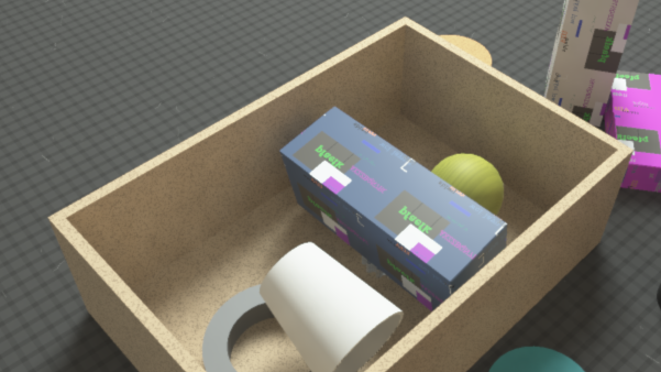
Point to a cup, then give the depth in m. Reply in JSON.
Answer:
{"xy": [328, 314], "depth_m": 0.534}

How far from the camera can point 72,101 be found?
847 mm

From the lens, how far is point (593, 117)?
793 millimetres

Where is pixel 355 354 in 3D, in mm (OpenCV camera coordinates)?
(20, 130, 590)

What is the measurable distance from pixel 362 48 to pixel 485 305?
0.279 metres

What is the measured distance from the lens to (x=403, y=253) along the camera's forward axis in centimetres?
59.2

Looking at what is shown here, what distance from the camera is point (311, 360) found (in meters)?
0.540

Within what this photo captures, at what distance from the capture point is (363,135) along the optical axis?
2.139 feet

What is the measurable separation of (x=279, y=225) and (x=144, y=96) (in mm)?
248

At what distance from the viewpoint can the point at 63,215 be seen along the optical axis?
57.4cm

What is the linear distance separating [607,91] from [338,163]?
316mm

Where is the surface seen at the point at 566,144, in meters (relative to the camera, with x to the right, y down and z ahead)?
(0.207, -0.036, 0.653)

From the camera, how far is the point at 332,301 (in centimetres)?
53.8

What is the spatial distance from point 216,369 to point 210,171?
166 millimetres

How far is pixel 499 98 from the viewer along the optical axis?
2.257ft
